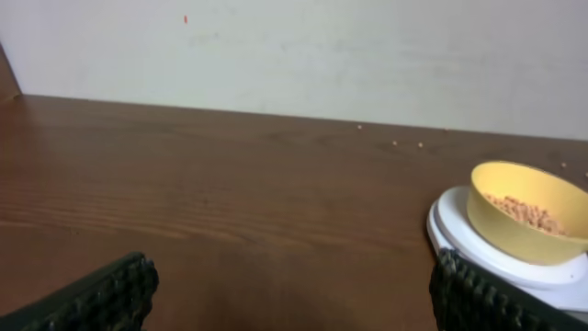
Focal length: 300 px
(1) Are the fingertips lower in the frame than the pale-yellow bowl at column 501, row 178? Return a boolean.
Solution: True.
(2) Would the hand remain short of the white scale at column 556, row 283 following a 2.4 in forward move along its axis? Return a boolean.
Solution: true
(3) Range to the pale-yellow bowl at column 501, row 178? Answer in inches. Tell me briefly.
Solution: Its depth is about 13.3 in.
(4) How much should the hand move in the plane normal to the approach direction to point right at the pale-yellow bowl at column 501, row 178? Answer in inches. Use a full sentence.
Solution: The gripper should go 9.3 in to the right and 3.6 in down.
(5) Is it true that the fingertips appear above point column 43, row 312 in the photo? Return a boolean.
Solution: True.
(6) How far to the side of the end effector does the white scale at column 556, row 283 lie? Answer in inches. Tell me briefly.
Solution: Roughly 9.1 in to the right.
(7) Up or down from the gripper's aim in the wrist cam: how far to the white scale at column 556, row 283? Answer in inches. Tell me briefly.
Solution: You need 5.4 in down.
